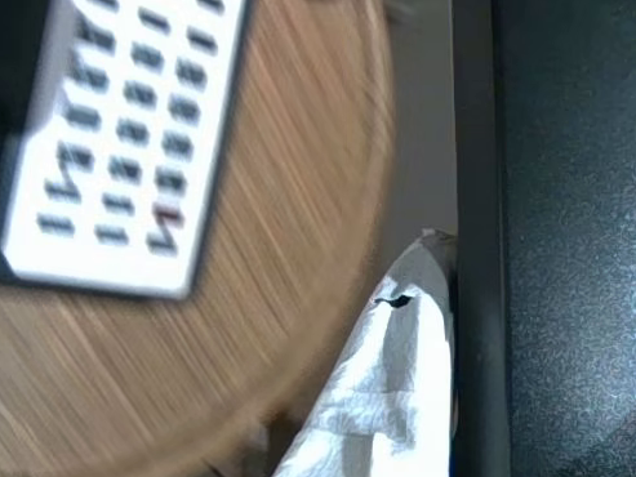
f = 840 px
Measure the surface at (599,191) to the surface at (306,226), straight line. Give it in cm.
about 38.0cm
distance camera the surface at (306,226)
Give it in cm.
about 47.0cm
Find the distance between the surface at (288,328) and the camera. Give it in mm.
about 458mm
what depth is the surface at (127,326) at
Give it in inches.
about 15.7in
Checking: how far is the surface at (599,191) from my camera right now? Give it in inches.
about 3.6in
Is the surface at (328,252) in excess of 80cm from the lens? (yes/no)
no
